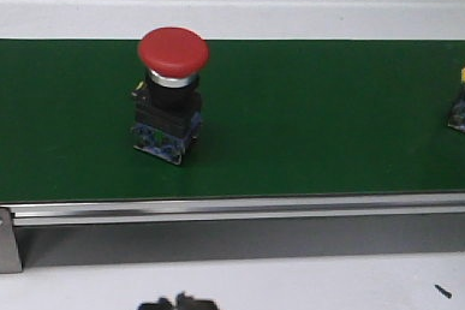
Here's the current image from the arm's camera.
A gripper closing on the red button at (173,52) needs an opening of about 4 centimetres.
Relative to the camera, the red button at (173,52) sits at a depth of 33 centimetres.
